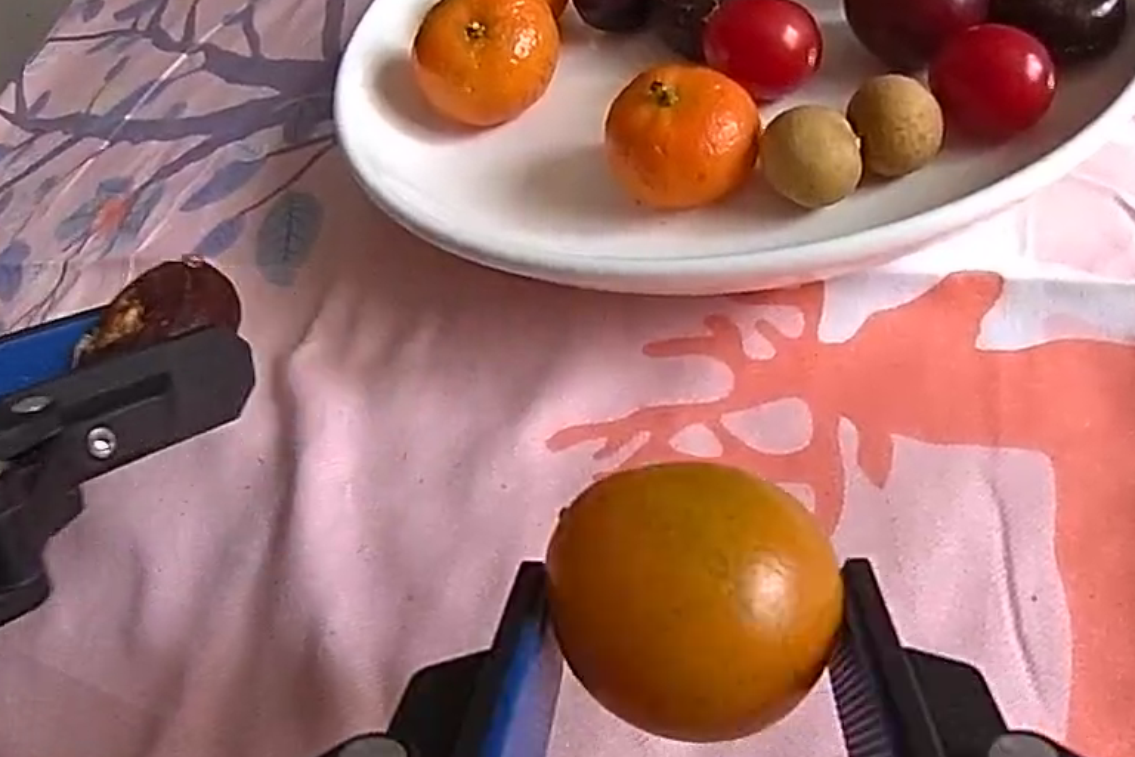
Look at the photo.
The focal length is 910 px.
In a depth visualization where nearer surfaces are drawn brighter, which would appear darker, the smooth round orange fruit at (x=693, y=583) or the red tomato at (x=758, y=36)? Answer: the red tomato
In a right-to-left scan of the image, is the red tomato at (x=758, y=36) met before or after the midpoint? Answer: before
